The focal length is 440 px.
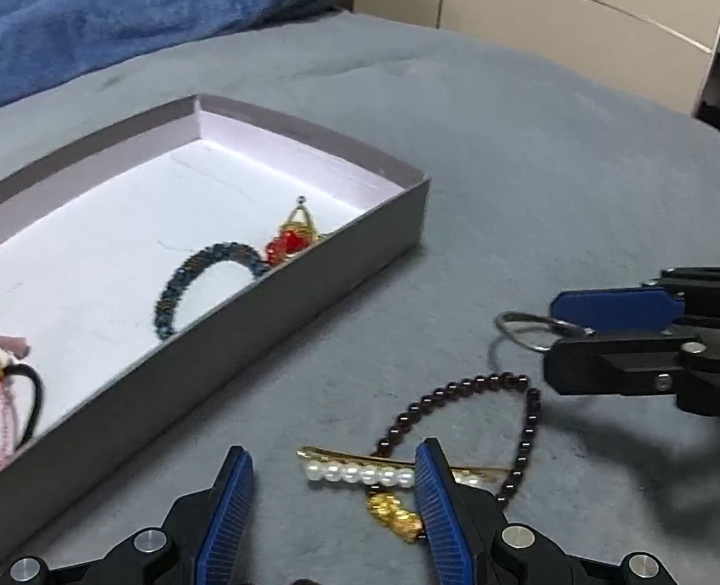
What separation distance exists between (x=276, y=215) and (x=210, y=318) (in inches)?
4.46

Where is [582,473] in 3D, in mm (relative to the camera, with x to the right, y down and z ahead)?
(77, 59, 127)

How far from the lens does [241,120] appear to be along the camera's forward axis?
261 millimetres

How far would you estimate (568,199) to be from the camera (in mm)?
273

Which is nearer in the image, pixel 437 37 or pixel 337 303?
pixel 337 303

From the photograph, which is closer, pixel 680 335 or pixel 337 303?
pixel 680 335

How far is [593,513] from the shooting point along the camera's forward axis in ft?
0.378

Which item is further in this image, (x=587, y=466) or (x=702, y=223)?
(x=702, y=223)

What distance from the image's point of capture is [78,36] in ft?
1.989

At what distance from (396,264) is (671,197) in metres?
0.295

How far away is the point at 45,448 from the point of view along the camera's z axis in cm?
8.5

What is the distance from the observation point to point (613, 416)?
0.474 feet

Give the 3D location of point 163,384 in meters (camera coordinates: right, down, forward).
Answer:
(-0.056, 0.025, 0.114)

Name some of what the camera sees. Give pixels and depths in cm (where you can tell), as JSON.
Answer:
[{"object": "red charm", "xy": [288, 240], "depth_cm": 19.5}, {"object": "dark blue bead bracelet", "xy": [201, 275]}, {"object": "pearl hair pin", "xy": [363, 474], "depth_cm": 11.8}, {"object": "garnet bead bracelet", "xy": [479, 425]}, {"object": "grey box tray", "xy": [336, 286], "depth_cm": 16.9}, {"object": "blue blanket", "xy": [63, 18], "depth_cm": 57.4}]

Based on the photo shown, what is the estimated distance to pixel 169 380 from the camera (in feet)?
0.381

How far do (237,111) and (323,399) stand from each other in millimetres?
203

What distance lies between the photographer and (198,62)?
52.7cm
